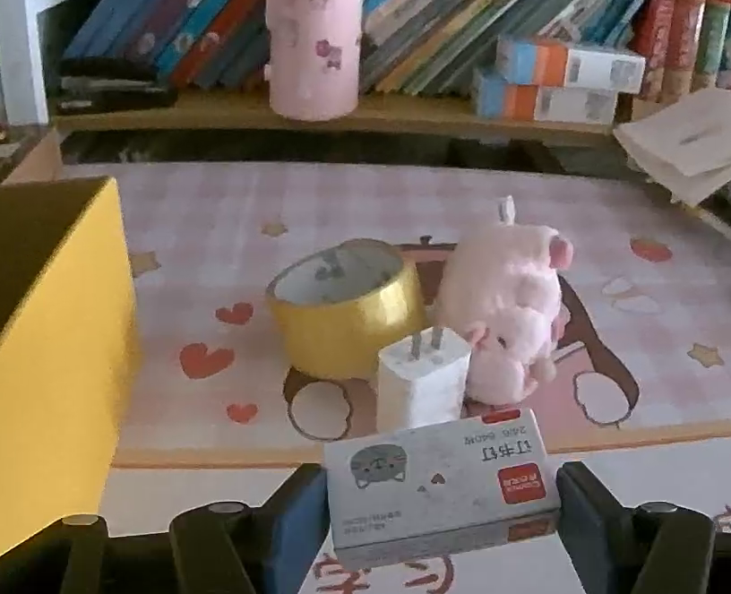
[request] Is the camera more than 100 millimetres away from the point at (x=459, y=561)? Answer yes or no.
[reply] yes
[request] Say the depth of the point at (x=362, y=205). A rough figure will do.
[reply] 553 millimetres
[request] Give me the depth of the point at (x=616, y=431). A rough figure will do.
[reply] 345 millimetres
[request] How much more remote from the camera is the point at (x=333, y=107) than the point at (x=619, y=434)? A rough figure will do.
[reply] 263 millimetres
[request] Determine the distance from the point at (x=619, y=434) to the point at (x=388, y=587). A rough figure will do.
[reply] 159 millimetres
